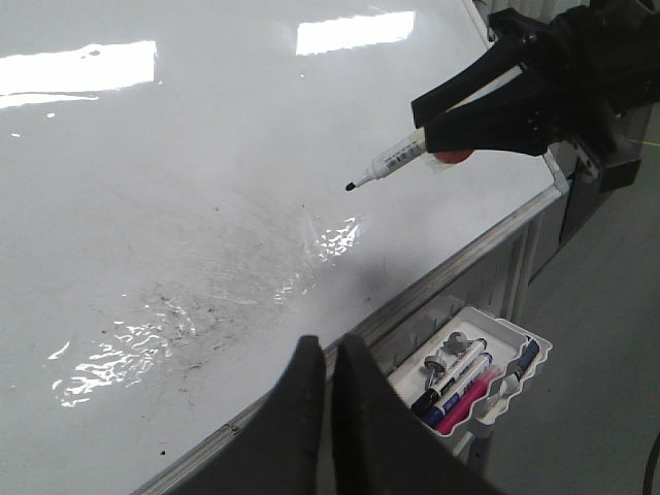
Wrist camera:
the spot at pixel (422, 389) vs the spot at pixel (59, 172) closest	the spot at pixel (59, 172)
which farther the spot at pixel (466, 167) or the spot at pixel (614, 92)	the spot at pixel (466, 167)
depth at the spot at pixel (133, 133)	327 mm
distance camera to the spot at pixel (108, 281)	292 mm
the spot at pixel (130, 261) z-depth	303 mm
